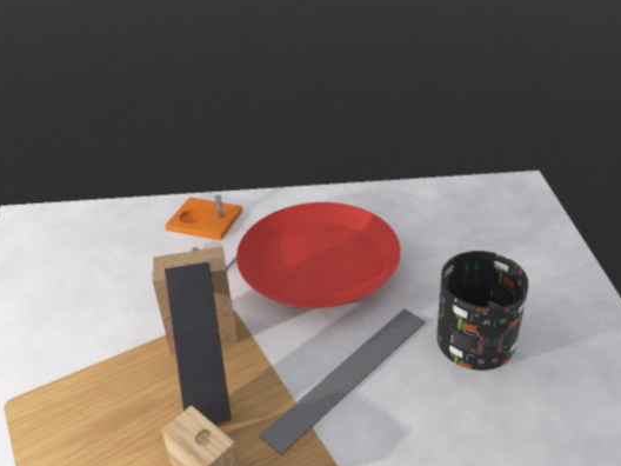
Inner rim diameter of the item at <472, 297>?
~3.7 inches
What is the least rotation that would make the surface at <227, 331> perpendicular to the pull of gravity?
~90 deg
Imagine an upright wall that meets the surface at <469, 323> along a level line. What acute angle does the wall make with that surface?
~1 deg
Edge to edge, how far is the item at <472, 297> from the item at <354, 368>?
~0.7 inches
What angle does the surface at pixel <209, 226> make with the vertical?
~89 deg
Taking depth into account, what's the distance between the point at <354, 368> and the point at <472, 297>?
~6.8 inches
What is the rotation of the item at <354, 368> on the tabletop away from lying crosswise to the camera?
~45 deg
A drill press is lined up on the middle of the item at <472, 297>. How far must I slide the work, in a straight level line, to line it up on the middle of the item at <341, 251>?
~9.3 inches
